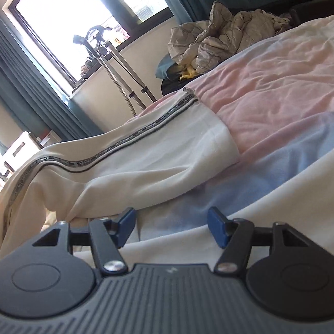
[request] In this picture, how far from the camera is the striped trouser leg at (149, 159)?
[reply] around 29.8 cm
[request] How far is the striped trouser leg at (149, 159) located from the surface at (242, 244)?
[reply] around 24.0 cm
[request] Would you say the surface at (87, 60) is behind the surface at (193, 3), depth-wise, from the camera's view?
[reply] yep
